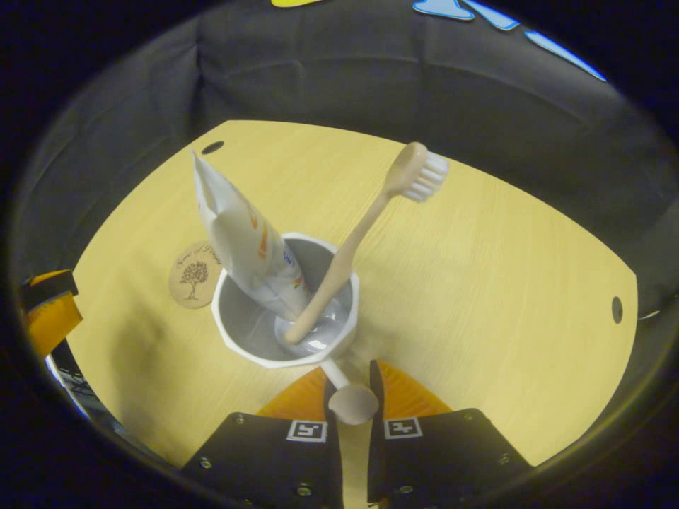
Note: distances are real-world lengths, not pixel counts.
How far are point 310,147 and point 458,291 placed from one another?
1.066ft

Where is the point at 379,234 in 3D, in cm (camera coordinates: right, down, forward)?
(4.1, -2.4, 23.5)

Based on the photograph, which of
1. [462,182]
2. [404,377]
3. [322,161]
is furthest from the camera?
[322,161]

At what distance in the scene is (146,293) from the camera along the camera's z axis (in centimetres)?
22.2

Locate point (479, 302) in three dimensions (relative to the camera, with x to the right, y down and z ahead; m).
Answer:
(0.130, 0.047, 0.183)

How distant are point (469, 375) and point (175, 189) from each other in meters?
0.520

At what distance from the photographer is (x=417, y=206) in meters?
0.253

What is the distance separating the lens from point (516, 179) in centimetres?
32.5

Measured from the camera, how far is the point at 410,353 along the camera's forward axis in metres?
0.167

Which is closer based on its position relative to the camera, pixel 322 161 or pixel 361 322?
pixel 361 322

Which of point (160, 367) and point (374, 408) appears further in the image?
point (160, 367)

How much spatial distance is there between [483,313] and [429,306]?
54 mm

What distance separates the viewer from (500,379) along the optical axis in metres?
0.138

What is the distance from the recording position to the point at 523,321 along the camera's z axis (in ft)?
0.540

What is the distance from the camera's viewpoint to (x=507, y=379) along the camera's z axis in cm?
13.6

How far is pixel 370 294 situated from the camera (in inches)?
7.88

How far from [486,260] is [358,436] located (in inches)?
8.74

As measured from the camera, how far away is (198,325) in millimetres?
195

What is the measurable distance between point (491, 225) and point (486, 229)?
0.042 ft

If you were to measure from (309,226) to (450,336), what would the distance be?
18.6cm

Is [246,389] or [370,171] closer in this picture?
[246,389]

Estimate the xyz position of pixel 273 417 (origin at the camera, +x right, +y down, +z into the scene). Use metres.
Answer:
(-0.028, 0.074, 0.070)

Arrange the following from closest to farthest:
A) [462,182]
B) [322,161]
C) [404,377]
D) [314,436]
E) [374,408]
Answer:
[314,436] → [374,408] → [404,377] → [462,182] → [322,161]
